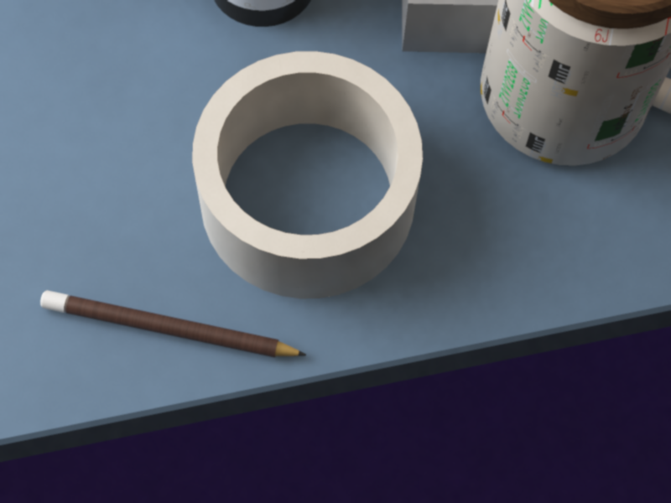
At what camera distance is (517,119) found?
0.613 metres

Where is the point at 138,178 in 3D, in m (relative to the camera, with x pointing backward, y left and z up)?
(-0.632, 0.089, 0.033)

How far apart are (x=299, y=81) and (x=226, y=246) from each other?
7.9 centimetres

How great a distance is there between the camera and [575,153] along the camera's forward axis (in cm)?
62.1

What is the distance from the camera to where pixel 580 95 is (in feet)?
1.876

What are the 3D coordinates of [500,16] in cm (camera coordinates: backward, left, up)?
(-58.0, -6.9, 9.8)

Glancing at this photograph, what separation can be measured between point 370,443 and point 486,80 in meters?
0.713

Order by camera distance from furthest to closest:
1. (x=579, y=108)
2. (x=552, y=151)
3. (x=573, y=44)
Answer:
(x=552, y=151) > (x=579, y=108) > (x=573, y=44)

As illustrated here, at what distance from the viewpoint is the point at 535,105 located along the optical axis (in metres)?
0.592

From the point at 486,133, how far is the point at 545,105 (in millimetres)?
60

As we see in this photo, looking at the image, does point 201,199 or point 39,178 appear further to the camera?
point 39,178

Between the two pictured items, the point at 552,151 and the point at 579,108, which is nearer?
the point at 579,108

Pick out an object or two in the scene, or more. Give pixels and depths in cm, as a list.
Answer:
- pen (167,325): 59.8 cm

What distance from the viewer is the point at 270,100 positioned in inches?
24.22

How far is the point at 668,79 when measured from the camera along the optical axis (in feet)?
2.105

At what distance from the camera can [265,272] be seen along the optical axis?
1.943 feet

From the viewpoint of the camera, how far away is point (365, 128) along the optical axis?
2.058 ft

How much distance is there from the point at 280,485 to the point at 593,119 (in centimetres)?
75.3
